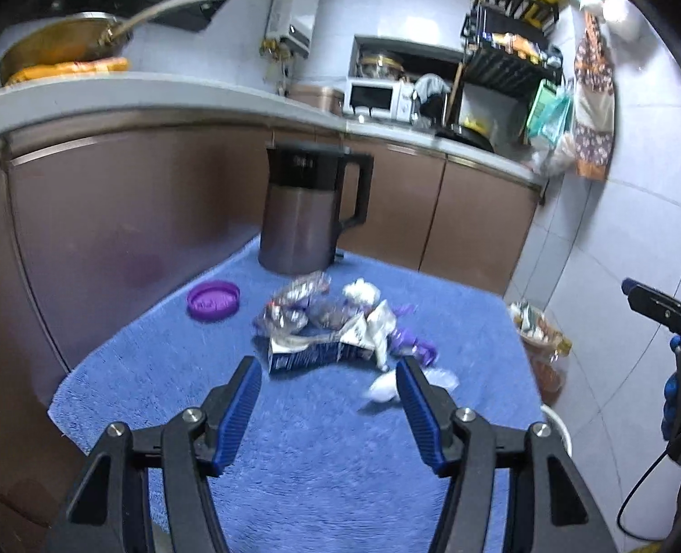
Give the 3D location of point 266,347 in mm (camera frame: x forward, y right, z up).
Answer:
(339, -95, -92)

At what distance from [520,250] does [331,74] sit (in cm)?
148.8

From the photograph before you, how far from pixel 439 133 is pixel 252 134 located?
0.894 meters

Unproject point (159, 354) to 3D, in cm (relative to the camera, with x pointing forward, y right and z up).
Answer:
(28.2, -22.6, -9.7)

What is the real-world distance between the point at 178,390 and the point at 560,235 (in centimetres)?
123.1

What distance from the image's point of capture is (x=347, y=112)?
4.789ft

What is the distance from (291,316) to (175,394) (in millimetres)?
164

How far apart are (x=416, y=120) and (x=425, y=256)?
32.23 inches

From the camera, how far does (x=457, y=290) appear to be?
0.566 metres

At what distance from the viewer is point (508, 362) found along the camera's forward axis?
1.211 feet

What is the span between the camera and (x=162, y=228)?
0.351 metres

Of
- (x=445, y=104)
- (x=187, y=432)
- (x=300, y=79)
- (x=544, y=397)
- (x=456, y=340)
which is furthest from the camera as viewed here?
(x=300, y=79)

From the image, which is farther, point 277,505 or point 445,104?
point 445,104

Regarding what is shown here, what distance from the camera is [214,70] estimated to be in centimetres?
88.4

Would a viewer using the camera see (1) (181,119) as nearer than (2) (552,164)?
Yes

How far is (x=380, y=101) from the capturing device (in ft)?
4.618

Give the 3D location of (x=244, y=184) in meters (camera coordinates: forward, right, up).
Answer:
(0.537, -0.200, 0.196)

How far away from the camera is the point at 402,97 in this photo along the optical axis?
133.4 cm

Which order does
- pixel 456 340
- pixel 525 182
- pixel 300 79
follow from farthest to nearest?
1. pixel 300 79
2. pixel 525 182
3. pixel 456 340

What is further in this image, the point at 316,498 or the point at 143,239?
the point at 143,239

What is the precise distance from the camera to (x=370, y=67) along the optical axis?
1.330 metres

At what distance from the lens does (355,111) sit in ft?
4.736

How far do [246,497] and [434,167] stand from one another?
46.77 inches
